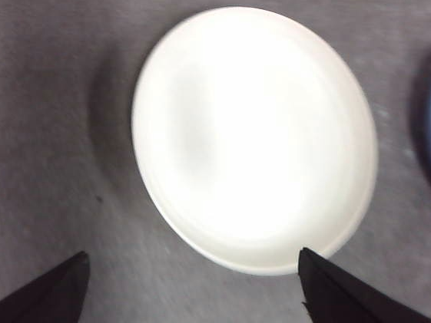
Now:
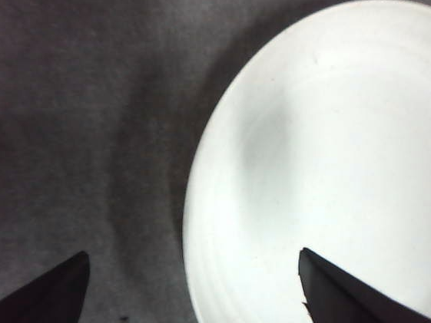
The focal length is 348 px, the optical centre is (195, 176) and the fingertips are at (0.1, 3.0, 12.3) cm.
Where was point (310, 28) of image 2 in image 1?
[210, 18]
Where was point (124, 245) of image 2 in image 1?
[98, 152]
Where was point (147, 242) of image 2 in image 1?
[113, 151]
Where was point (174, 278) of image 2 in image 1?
[131, 175]
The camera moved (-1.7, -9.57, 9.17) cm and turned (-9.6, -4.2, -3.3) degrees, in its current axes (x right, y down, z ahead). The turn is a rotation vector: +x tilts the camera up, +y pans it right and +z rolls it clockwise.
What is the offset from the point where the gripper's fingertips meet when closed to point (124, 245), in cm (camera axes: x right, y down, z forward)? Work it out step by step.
In image 1: (98, 152)
Lens distortion: small
With the camera's turn undone = (98, 152) rotated by (9.6, 4.2, 3.3) degrees = (126, 88)
Parallax in y = 88 - 245 = -157 px
Pixels from centre = 88 - 176 = -88 px
Depth = (focal length * move down - pixels from centre * move ahead) / parallax = (348 * (-9.57) - (-88) * 9.17) / (-157) = (-3330.36 - (-806.96)) / (-157) = -2523.4 / (-157) = 16.1 cm
Right of the camera = (x - centre x) * depth / focal length = (124 - 195) * 16.1 / 348 = -3.3 cm
Down from the camera = (y - centre y) * depth / focal length = (245 - 176) * 16.1 / 348 = 3.2 cm
From the fingertips = (right, down, depth) - fingertips = (-3.3, 3.2, 16.1) - (0.1, 3.0, 12.3) = (-3.4, 0.2, 3.8) cm
Is that point where the fingertips would close? no
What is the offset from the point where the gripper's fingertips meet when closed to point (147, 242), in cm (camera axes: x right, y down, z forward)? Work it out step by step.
In image 1: (113, 151)
Lens distortion: small
With the camera's turn undone = (113, 151) rotated by (9.6, 4.2, 3.3) degrees = (141, 88)
Parallax in y = 88 - 242 = -154 px
Pixels from centre = 88 - 176 = -88 px
Depth = (focal length * move down - pixels from centre * move ahead) / parallax = (348 * (-9.57) - (-88) * 9.17) / (-154) = (-3330.36 - (-806.96)) / (-154) = -2523.4 / (-154) = 16.4 cm
Right of the camera = (x - centre x) * depth / focal length = (147 - 195) * 16.4 / 348 = -2.3 cm
Down from the camera = (y - centre y) * depth / focal length = (242 - 176) * 16.4 / 348 = 3.1 cm
From the fingertips = (right, down, depth) - fingertips = (-2.3, 3.1, 16.4) - (0.1, 3.0, 12.3) = (-2.4, 0.1, 4.1) cm
Is that point where the fingertips would close? no
